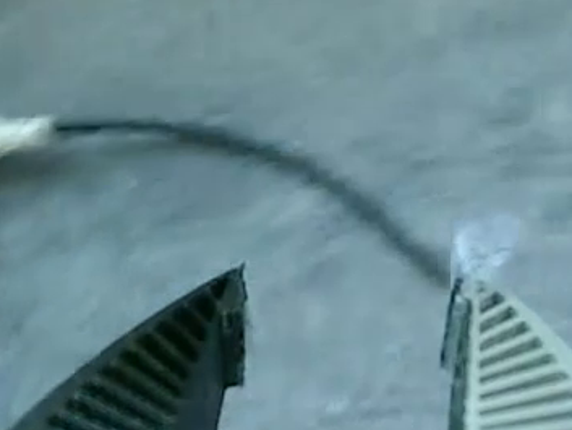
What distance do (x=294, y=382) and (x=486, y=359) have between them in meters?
0.114

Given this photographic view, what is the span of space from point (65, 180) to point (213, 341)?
0.421 feet

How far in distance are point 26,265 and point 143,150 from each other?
53 mm

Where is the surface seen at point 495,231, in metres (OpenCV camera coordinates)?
(0.057, 0.004, 0.200)

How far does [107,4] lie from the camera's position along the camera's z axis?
226 millimetres

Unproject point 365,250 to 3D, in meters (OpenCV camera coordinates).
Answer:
(0.023, 0.010, 0.208)

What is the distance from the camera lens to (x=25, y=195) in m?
0.233

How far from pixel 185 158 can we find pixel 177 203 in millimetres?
14

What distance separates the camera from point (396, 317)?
0.207 meters

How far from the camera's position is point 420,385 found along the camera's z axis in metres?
0.205

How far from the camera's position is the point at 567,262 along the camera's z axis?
19.5cm

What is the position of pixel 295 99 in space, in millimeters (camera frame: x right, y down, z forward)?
(3, -34, 213)

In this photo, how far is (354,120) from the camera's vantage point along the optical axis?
20.9cm

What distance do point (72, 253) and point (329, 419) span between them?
0.307 ft

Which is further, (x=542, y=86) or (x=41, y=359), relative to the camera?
(x=41, y=359)

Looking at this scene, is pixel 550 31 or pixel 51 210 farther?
pixel 51 210

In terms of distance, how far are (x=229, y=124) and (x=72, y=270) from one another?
0.068m

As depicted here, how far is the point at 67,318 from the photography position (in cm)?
23.0

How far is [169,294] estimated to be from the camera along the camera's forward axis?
0.729 ft

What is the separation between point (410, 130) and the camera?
0.672 feet
